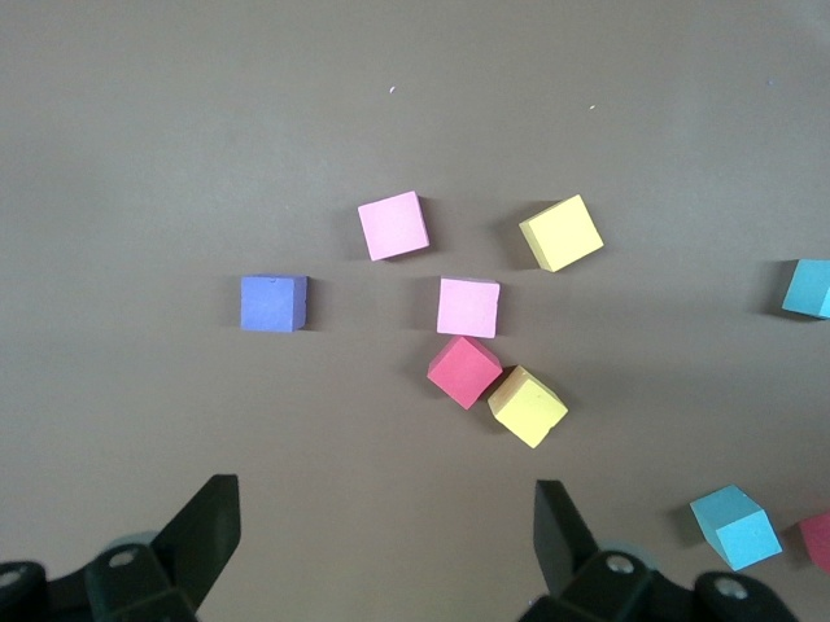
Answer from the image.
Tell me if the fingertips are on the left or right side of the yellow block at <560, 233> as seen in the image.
left

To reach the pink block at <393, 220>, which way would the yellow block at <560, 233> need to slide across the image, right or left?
left

